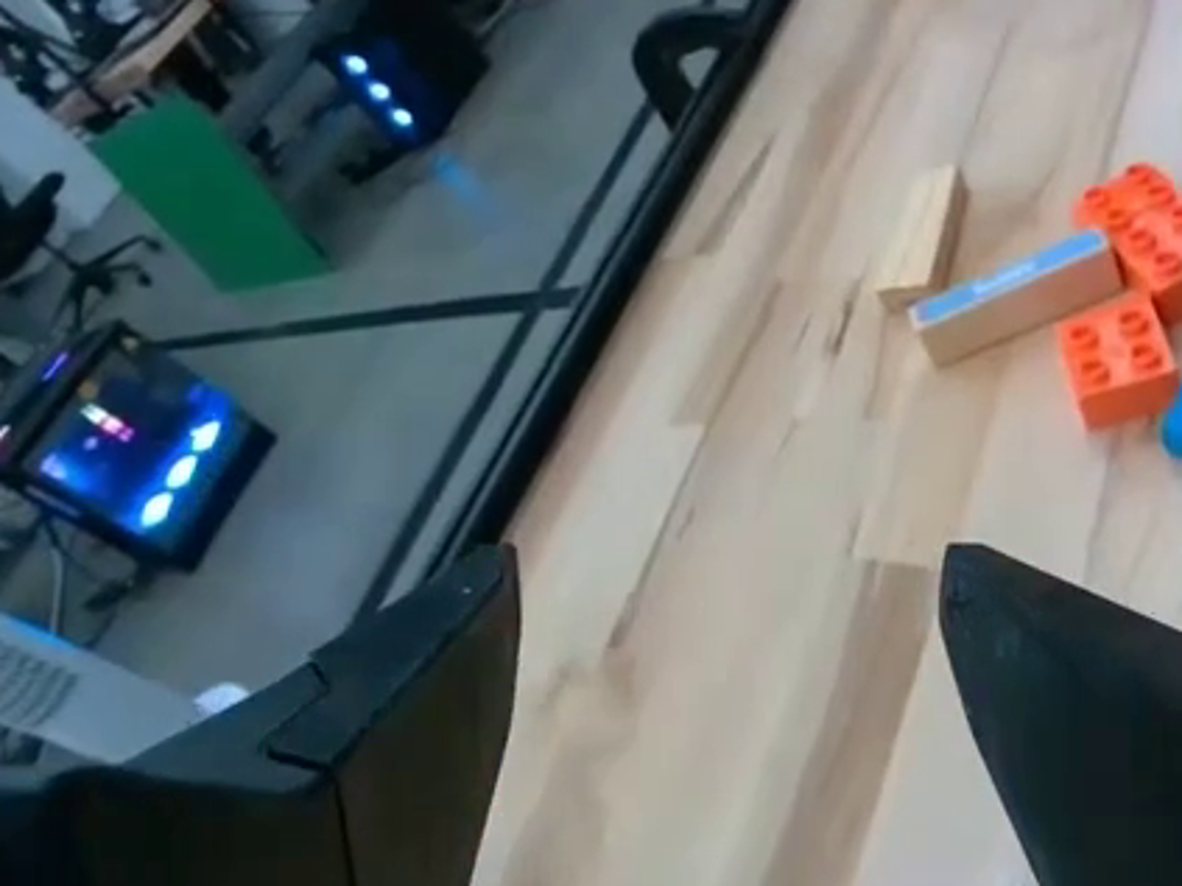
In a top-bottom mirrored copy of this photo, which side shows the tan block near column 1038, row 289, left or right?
right
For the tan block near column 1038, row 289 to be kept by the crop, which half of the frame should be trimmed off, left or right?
left
